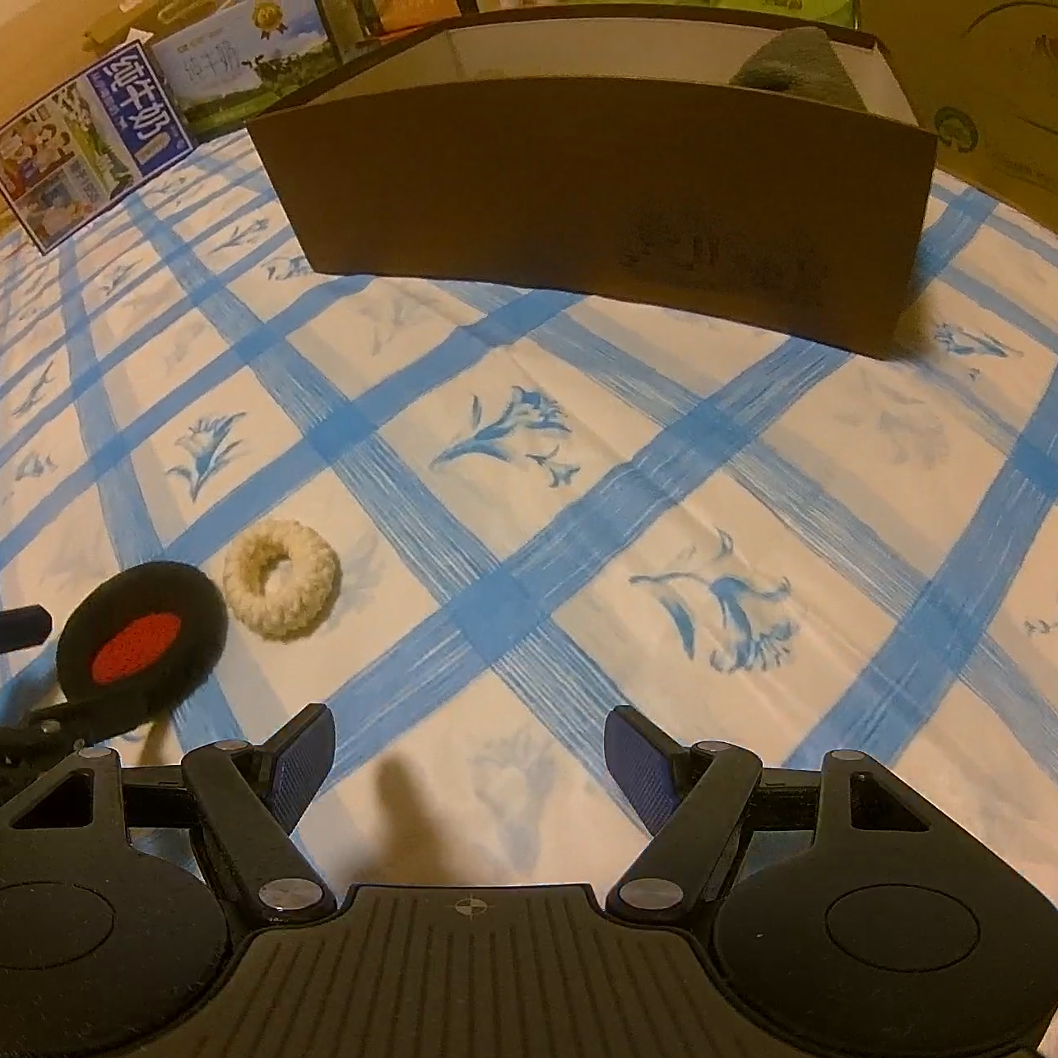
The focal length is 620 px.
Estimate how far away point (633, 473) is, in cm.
22.5
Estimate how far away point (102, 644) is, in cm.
23.0
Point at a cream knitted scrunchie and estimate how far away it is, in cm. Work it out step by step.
Pixel: (295, 607)
Endpoints: (244, 624), (314, 530)
Apparent span = √((314 - 244)² + (624 - 530)²) = 117 px
Physical span ≈ 4.4 cm
Depth = focal length · physical span / apparent span = 620 · 4.4 / 117 = 23.3 cm
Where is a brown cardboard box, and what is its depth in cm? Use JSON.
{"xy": [537, 146], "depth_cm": 22.2}
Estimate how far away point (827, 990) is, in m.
0.04
